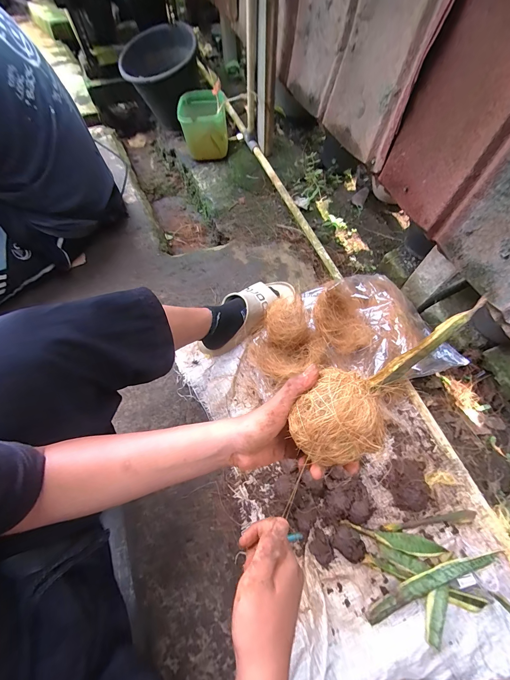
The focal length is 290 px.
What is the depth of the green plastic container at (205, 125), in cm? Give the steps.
Endpoints: (203, 89), (202, 161)
Real size ≈ 25.8 cm
Apparent size = sqrt((203 - 202)^2 + (161 - 89)^2) = 72 px
Distance from the camera = focal length * real size / apparent size = 290 * 25.8 / 72 = 103.9 cm
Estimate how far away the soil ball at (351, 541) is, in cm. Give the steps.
Endpoints: (334, 530), (364, 557)
Real size ≈ 7.7 cm
Apparent size = sqrt((364 - 334)^2 + (557 - 530)^2) = 40 px
Distance from the camera = focal length * real size / apparent size = 290 * 7.7 / 40 = 55.8 cm
